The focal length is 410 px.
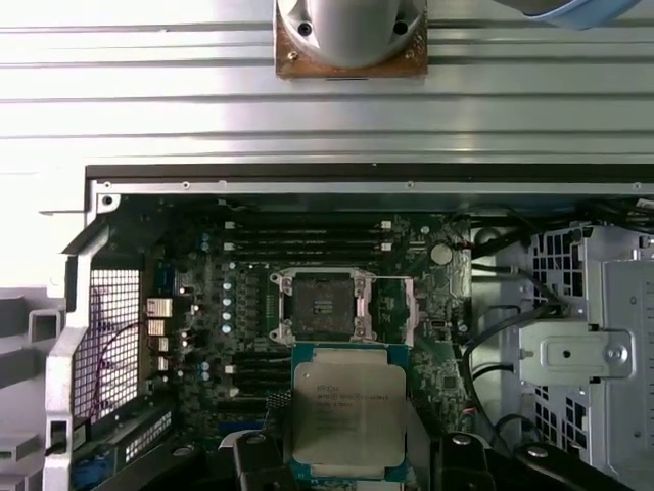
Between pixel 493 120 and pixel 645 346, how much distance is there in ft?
0.815

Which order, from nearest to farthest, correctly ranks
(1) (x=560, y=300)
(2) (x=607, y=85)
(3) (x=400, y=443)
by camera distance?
1. (3) (x=400, y=443)
2. (1) (x=560, y=300)
3. (2) (x=607, y=85)

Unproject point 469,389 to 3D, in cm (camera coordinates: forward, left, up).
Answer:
(37.8, -13.5, -13.1)

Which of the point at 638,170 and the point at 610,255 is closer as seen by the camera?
the point at 638,170

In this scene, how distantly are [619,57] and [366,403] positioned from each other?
0.477 meters

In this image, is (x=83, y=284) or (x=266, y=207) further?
(x=266, y=207)

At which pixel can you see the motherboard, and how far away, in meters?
[246,308], 0.387 meters

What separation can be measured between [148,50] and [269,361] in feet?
1.157

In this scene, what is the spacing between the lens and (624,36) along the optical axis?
42.3 centimetres

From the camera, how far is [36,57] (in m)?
0.437

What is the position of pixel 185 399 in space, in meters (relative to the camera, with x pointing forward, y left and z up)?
(0.391, 0.135, -0.145)

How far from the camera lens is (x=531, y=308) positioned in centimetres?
39.5

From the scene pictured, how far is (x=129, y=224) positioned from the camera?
11.61 inches

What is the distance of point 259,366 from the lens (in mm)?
387

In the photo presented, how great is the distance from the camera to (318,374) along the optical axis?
0.154m

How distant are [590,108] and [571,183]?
243 millimetres

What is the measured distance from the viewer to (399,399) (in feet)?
0.500

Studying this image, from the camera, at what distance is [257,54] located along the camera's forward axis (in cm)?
43.0
